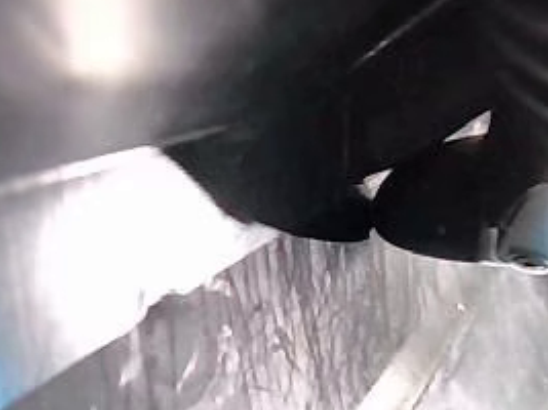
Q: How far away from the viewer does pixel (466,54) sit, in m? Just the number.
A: 0.102
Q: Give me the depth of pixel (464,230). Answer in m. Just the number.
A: 0.112
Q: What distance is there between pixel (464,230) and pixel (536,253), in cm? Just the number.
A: 1.3
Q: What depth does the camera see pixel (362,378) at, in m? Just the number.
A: 0.108
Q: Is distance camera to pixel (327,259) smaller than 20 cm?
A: Yep.
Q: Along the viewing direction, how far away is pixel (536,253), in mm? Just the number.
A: 103
